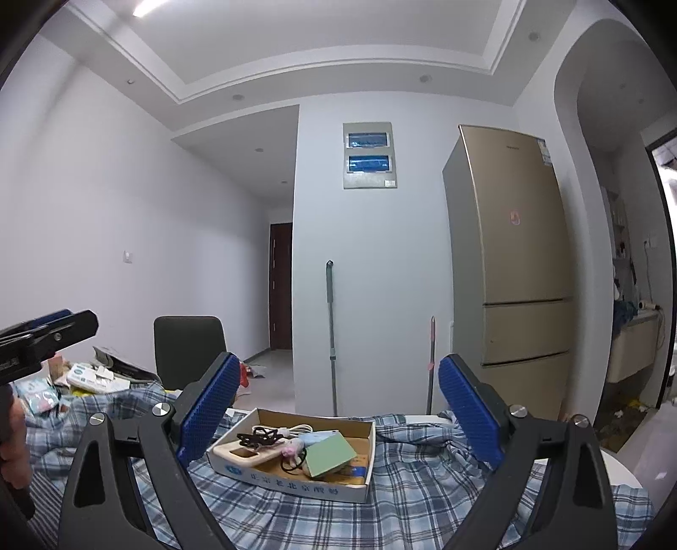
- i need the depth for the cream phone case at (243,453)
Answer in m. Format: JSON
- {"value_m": 0.313}
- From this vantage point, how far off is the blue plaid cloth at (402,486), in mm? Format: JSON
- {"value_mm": 279}
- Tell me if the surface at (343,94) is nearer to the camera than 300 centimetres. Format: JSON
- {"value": true}
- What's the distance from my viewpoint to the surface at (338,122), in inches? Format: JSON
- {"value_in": 61.1}
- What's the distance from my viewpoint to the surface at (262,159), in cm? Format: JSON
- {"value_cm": 255.5}
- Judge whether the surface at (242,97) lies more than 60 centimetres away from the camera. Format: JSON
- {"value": true}
